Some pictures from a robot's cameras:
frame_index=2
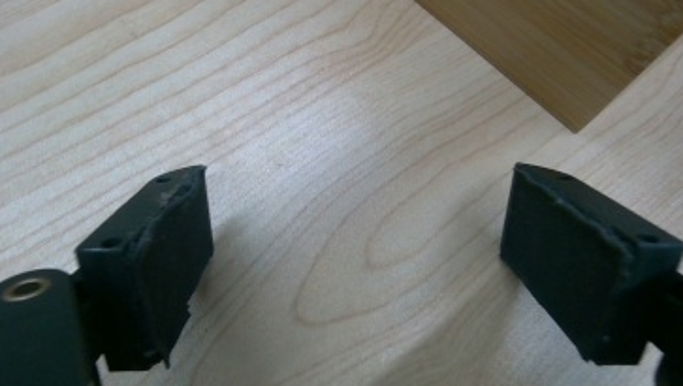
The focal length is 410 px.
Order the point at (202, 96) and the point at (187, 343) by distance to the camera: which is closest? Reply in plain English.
Weighing the point at (202, 96) against the point at (187, 343) for camera distance, the nearer is the point at (187, 343).
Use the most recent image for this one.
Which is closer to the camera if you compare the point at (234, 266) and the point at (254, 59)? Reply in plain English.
Of the two, the point at (234, 266) and the point at (254, 59), the one nearest the camera is the point at (234, 266).
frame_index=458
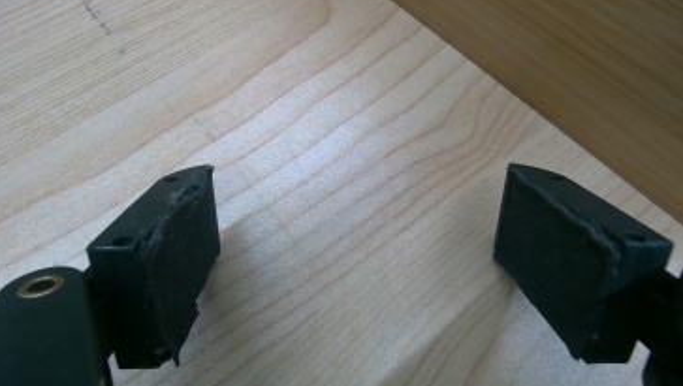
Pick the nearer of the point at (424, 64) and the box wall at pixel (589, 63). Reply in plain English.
Measured from the camera, the closer of the point at (424, 64) and the box wall at pixel (589, 63) is the box wall at pixel (589, 63).
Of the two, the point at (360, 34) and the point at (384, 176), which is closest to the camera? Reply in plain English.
Between the point at (384, 176) and the point at (360, 34), the nearer to the camera turns out to be the point at (384, 176).
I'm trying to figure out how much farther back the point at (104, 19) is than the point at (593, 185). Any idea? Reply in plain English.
The front-to-back separation from the point at (593, 185) back to the point at (104, 19) is 2.3 cm.
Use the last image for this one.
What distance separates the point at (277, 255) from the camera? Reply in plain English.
The distance from the camera to the point at (277, 255) is 10.1 cm.
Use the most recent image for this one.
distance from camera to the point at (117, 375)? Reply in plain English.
From where the picture was taken, the point at (117, 375) is about 8.6 cm away.
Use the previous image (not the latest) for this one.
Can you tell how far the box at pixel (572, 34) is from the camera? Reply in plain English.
Measured from the camera, the box at pixel (572, 34) is 10.1 cm away.
